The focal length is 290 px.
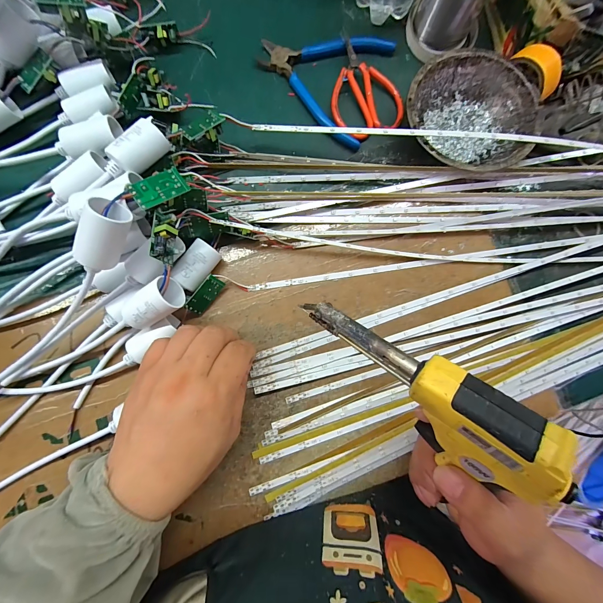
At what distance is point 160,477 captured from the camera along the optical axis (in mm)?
182

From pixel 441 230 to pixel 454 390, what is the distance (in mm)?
183

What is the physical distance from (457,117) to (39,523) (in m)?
0.49

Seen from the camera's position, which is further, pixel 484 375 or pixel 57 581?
pixel 484 375

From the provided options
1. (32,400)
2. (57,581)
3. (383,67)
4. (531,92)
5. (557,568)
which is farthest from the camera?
(383,67)

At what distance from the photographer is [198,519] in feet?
0.84

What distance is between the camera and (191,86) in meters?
0.30

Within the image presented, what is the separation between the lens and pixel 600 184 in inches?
12.55

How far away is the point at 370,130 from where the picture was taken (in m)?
0.28

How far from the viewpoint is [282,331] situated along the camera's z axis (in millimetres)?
279

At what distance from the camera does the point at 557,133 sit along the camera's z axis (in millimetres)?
316

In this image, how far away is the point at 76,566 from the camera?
16.3 centimetres

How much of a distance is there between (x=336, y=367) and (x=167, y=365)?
5.74 inches

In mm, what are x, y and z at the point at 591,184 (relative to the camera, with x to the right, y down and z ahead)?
(318, -128, 319)

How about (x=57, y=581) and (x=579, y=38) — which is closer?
(x=57, y=581)

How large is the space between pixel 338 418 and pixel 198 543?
162 mm

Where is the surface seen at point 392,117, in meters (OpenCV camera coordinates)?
(0.097, -0.197, 0.313)

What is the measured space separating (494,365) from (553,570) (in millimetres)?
153

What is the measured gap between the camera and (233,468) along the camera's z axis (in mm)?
263

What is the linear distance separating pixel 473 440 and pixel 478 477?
1.56 inches

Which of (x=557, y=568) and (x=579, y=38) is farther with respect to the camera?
(x=579, y=38)

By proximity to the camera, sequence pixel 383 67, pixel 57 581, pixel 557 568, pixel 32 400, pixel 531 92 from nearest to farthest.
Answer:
pixel 57 581, pixel 557 568, pixel 32 400, pixel 531 92, pixel 383 67

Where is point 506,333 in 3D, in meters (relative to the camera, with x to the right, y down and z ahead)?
(0.199, 0.032, 0.283)
